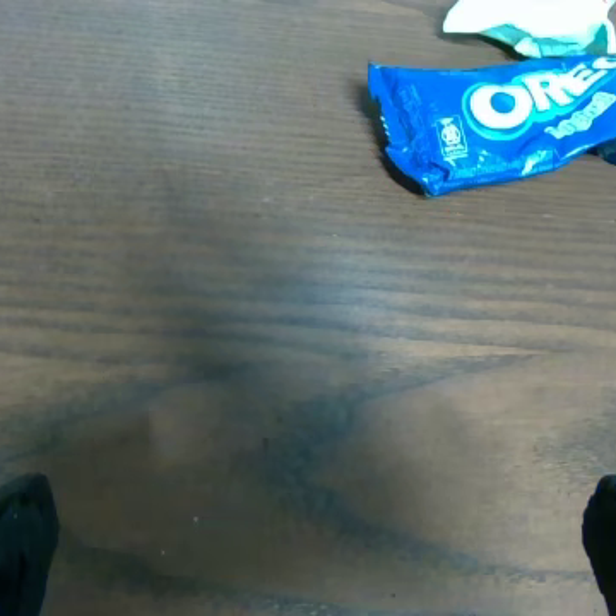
gripper move toward the blue pack at (490, 125) = 6.8 centimetres right / 4.1 centimetres up / 15.5 centimetres forward
